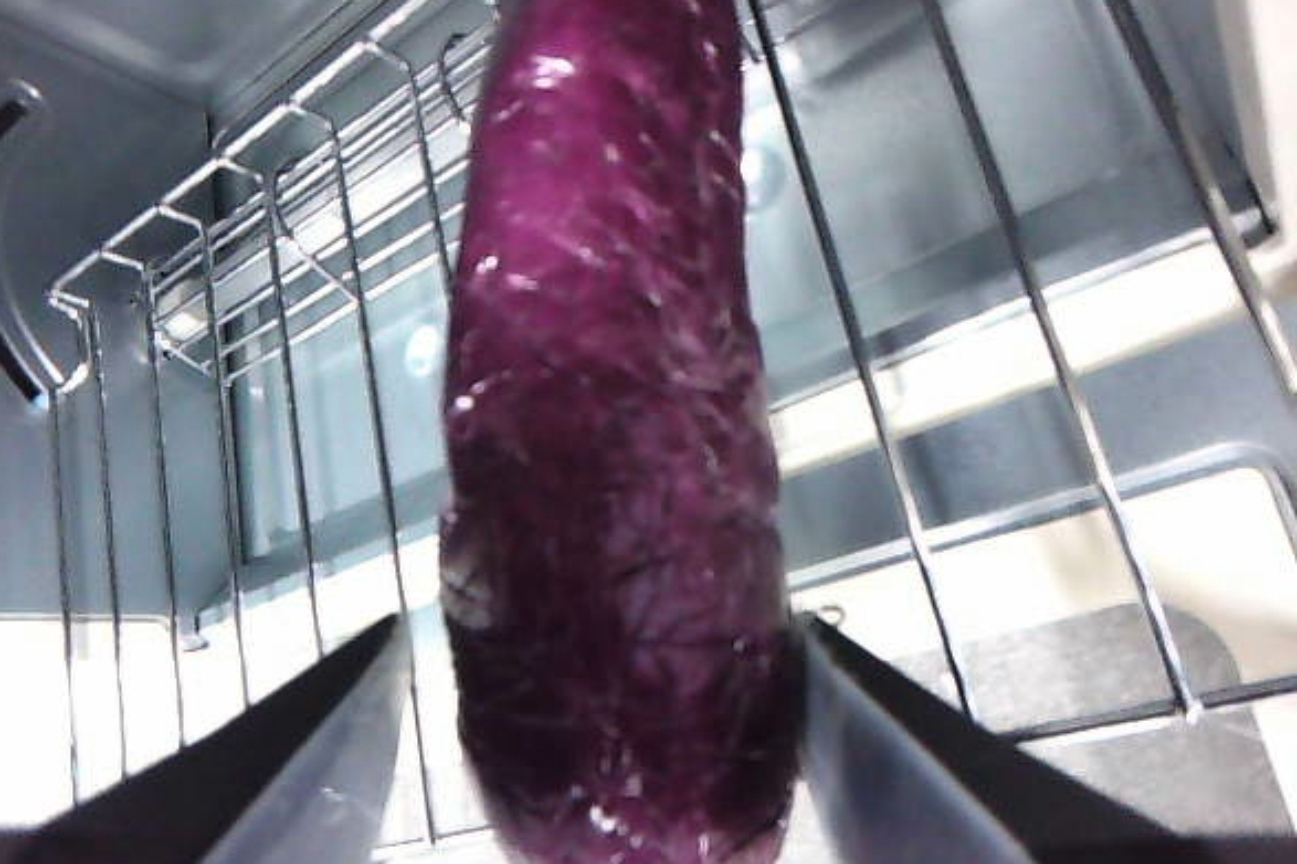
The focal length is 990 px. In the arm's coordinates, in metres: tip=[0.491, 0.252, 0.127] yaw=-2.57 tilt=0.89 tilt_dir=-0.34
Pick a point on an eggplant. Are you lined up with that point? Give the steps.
Eggplant: pixel (615, 471)
Spot straight below the gripper: (615, 685)
Gap right in the picture ≈ 0.013 m
Gap up in the picture ≈ 0.022 m
Picture right, in the arm's axes = (cos(yaw), sin(yaw)) = (cos(-2.57), sin(-2.57)) = (-0.841, -0.541)
Picture up, in the arm's axes = (-sin(yaw), cos(yaw)) = (0.541, -0.841)
Move = gap right × picture right + gap up × picture up = 0.013 × (-0.841, -0.541) + 0.022 × (0.541, -0.841) = (0.001, -0.026) m
Goal = tip + move = (0.491, 0.252) + (0.001, -0.026) = (0.492, 0.226) m
Distance to move = √(0.001² + (-0.026)²) = 0.026 m
Lined up (within 0.02 m)? 0.026 ≥ 0.02, so no
